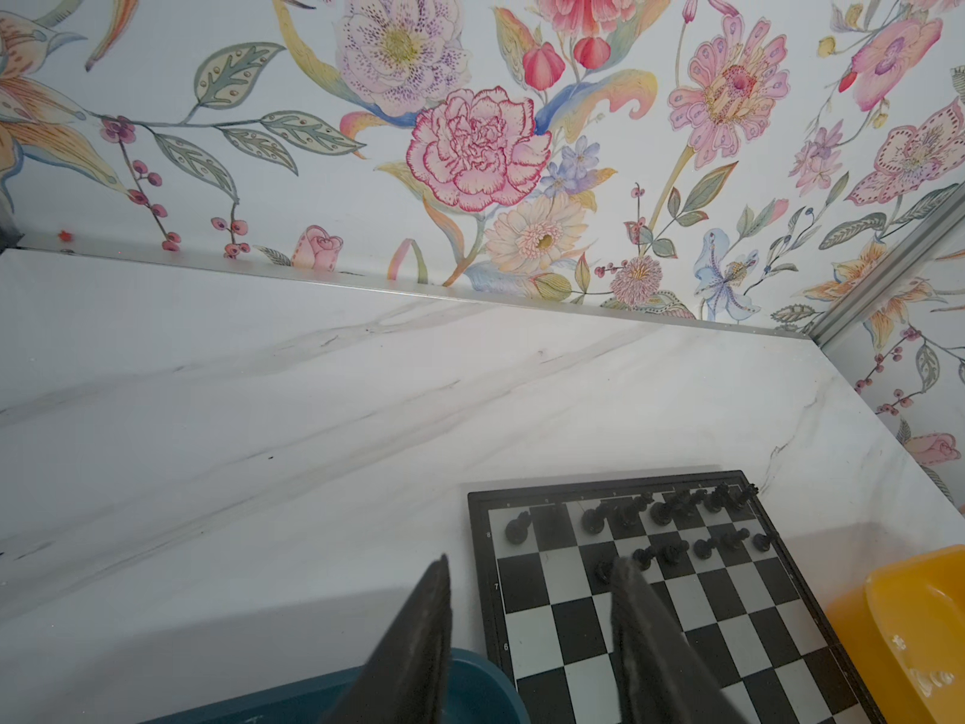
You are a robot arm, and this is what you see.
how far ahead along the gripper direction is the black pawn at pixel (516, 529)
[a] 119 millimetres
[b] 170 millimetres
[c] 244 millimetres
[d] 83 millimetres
b
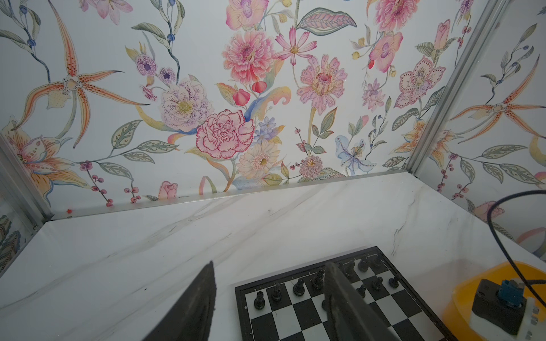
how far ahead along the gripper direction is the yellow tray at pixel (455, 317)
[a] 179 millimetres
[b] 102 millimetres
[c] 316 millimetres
b
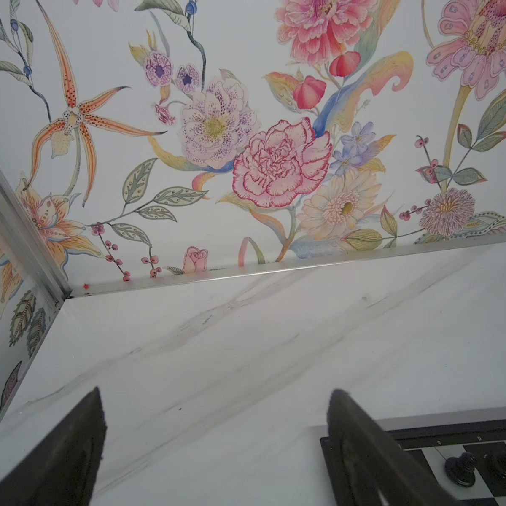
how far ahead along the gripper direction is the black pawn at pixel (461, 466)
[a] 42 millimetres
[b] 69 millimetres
b
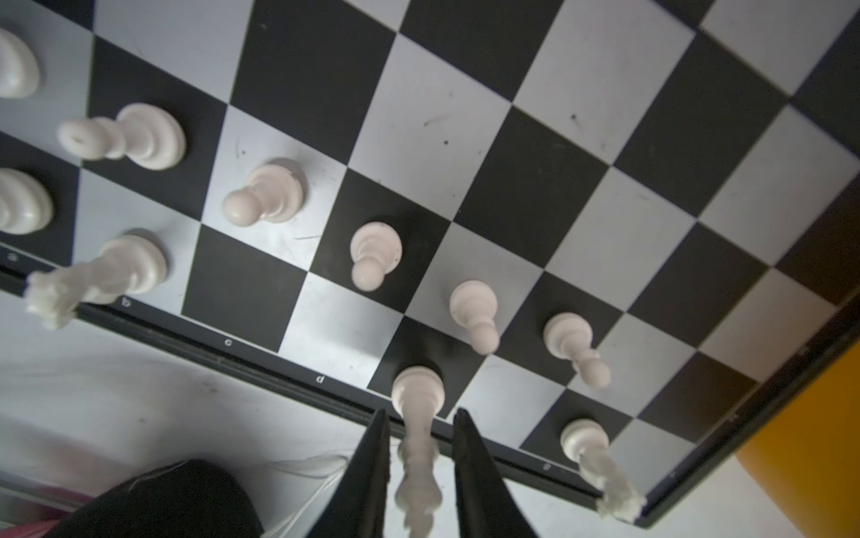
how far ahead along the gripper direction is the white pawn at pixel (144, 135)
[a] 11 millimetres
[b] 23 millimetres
b
